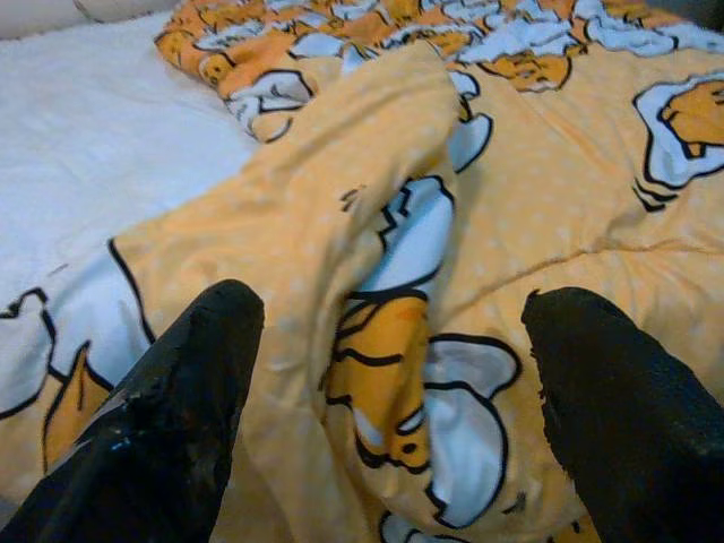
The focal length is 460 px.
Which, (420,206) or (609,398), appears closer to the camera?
(609,398)

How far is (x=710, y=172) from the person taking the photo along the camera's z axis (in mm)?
378

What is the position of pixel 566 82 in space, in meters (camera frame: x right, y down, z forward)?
(0.240, -0.214, 0.526)

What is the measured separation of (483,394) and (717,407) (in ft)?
0.887

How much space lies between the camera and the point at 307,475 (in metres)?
0.311

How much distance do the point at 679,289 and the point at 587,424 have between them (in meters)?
0.309

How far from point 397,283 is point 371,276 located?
18 millimetres

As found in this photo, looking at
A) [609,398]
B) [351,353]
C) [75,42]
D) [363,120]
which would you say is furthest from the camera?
[75,42]

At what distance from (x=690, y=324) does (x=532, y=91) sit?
315mm

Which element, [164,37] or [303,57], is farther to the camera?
[164,37]

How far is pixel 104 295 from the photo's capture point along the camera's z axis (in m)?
0.344

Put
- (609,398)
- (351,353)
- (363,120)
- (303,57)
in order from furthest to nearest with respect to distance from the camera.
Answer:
(303,57) > (363,120) > (351,353) > (609,398)

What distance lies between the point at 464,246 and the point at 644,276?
129mm

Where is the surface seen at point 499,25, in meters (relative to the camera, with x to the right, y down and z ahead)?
(0.221, -0.380, 0.717)

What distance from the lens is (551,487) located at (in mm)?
335

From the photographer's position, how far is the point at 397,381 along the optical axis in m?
0.298

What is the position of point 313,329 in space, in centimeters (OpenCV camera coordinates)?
(-2.9, 4.1, 29.3)

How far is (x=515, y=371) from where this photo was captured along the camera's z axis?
317 millimetres

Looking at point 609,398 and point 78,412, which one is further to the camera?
point 78,412

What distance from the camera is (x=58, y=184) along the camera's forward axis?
524mm

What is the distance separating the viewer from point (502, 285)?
1.106 ft

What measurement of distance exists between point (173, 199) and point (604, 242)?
39.3 cm

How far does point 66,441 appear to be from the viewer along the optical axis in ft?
1.053
